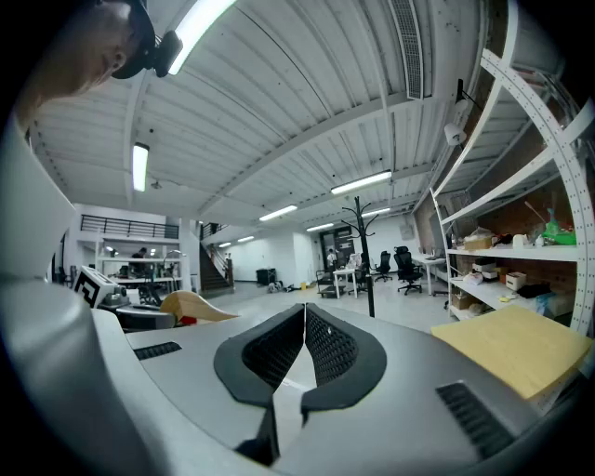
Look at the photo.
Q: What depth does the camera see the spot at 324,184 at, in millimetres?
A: 3267
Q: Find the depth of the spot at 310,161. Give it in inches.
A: 92.7
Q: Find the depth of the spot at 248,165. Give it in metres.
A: 2.256
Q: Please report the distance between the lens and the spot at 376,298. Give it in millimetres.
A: 3118
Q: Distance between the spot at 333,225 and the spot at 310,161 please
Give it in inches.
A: 151.9
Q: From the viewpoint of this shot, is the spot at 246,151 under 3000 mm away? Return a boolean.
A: True
